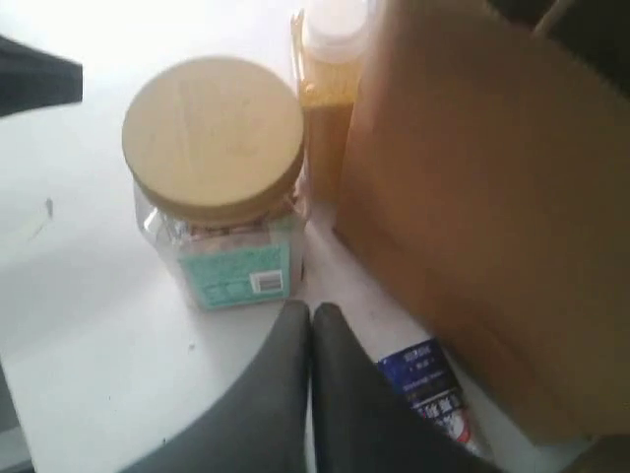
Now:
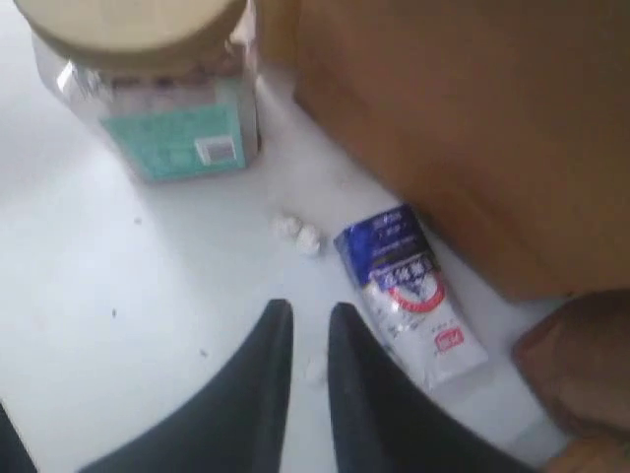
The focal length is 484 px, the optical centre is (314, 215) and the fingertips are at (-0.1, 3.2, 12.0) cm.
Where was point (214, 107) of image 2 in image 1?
[270, 247]
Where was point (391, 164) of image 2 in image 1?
[419, 299]
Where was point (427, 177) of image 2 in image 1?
[452, 315]
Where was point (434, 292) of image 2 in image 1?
[461, 431]
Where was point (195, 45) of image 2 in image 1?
[261, 200]
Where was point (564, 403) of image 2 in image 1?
out of view
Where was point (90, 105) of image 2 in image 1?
[172, 247]
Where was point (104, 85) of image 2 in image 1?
[186, 231]
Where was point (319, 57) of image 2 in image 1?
[361, 204]
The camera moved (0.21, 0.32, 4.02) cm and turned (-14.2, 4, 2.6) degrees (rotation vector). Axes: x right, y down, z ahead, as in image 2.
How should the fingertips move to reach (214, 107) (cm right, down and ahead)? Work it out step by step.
Match in image 1: (270, 247)
Lens distortion: small, but the point shifts too little to triangulate reliably
Depth by eye ≈ 23.6 cm
Right of the camera = (x - centre x) · depth / focal length = (214 - 314) · 23.6 / 484 = -4.9 cm
Down from the camera = (y - centre y) · depth / focal length = (107 - 215) · 23.6 / 484 = -5.3 cm
From the fingertips = (right, down, depth) - fingertips = (-4.9, -5.3, 23.6) - (-0.1, 3.2, 12.0) = (-4.8, -8.5, 11.6) cm
Between the fingers? no
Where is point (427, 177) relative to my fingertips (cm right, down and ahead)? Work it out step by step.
Match in image 1: (452, 315)
Lens distortion: small, but the point shifts too little to triangulate reliably
Depth by eye ≈ 28.0 cm
Right of the camera = (x - centre x) · depth / focal length = (427 - 314) · 28.0 / 484 = 6.5 cm
Down from the camera = (y - centre y) · depth / focal length = (177 - 215) · 28.0 / 484 = -2.2 cm
From the fingertips = (right, down, depth) - fingertips = (6.5, -2.2, 28.0) - (-0.1, 3.2, 12.0) = (6.6, -5.4, 16.0) cm
Between the fingers? no
